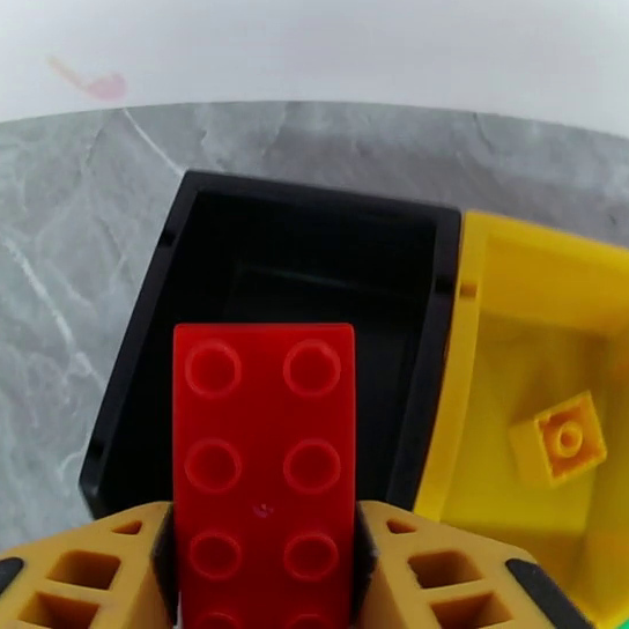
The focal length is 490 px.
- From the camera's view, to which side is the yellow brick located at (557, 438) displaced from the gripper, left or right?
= right
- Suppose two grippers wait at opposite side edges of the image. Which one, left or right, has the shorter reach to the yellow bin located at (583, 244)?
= right
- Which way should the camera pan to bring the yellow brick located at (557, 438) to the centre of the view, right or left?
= right
